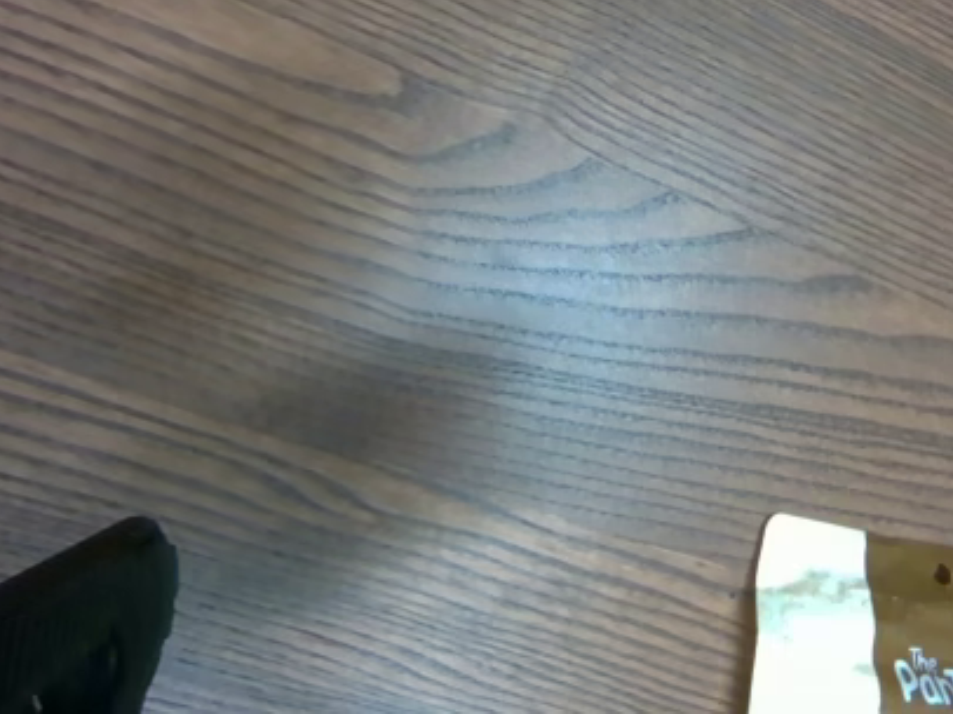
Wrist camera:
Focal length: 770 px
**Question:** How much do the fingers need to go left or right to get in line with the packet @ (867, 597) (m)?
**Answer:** 0.110 m right.

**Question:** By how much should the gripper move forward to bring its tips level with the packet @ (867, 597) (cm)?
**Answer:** 13.2 cm.

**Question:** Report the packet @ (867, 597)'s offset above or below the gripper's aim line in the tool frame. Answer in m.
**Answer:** 0.153 m down.

